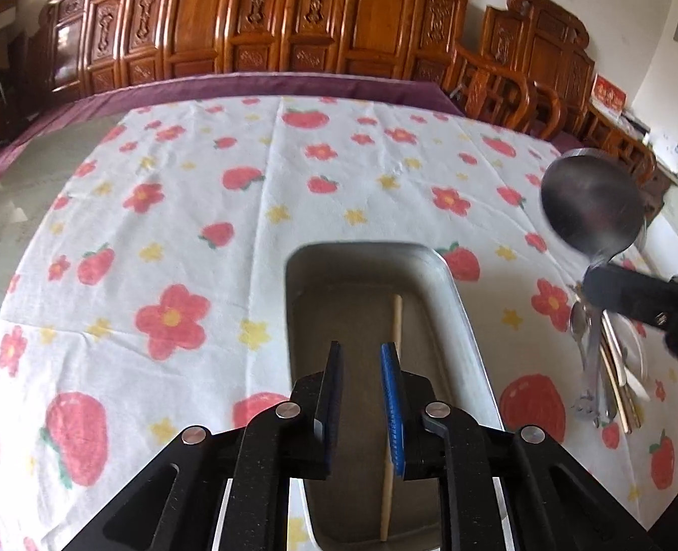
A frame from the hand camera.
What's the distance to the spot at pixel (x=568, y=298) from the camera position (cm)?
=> It's roughly 29.3 cm from the lens.
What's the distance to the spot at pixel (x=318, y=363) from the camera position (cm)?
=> It's roughly 22.2 cm from the lens.
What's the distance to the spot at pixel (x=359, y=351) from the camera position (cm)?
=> It's roughly 23.1 cm from the lens.
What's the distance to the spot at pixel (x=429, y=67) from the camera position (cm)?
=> It's roughly 99.8 cm from the lens.
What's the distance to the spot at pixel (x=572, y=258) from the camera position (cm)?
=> It's roughly 34.1 cm from the lens.
